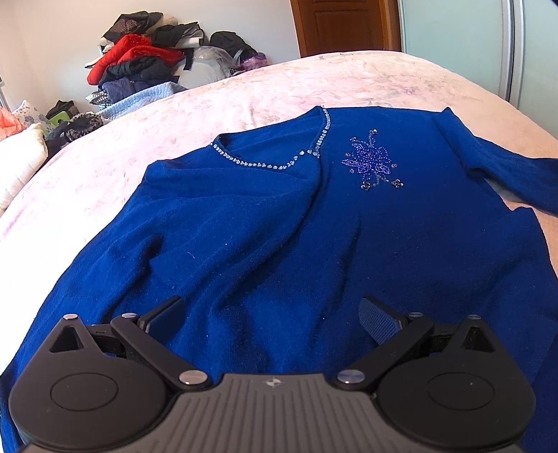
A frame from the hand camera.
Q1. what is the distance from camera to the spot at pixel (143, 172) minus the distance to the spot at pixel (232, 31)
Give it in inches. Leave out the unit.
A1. -58.5

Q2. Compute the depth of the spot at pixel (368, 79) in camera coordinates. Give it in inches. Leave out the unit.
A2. 19.6

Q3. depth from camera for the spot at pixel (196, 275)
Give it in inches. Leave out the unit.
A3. 7.8

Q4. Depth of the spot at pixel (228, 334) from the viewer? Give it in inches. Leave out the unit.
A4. 6.5

